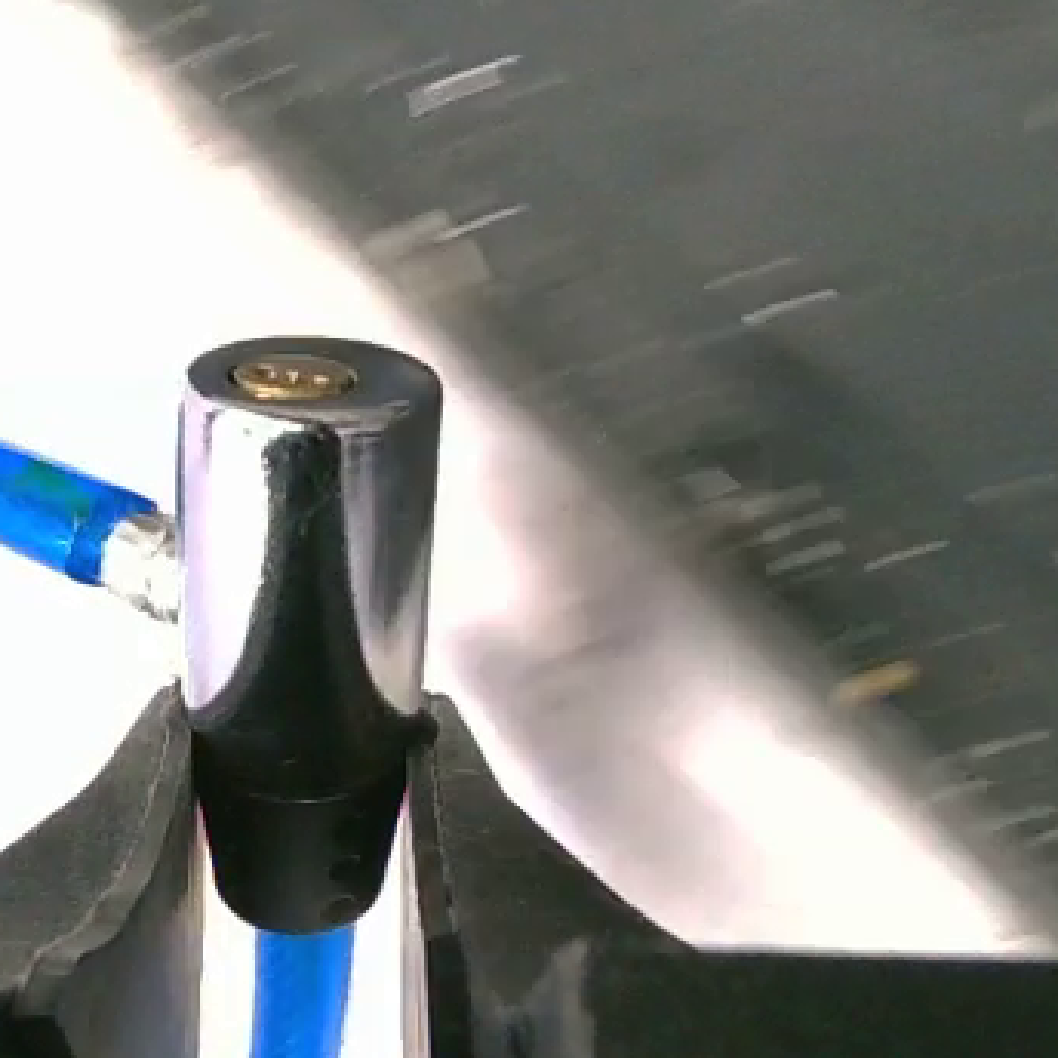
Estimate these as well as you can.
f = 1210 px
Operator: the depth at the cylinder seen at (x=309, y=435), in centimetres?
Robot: 10.1 cm
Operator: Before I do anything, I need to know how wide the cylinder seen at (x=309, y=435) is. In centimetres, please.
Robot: 2.3 cm
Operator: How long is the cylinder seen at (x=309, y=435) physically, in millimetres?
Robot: 64 mm
